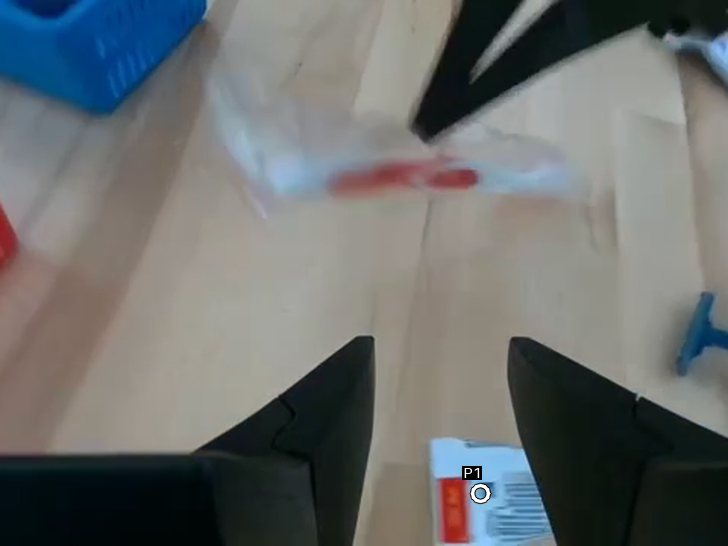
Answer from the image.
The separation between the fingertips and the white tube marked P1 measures 7.8 centimetres.
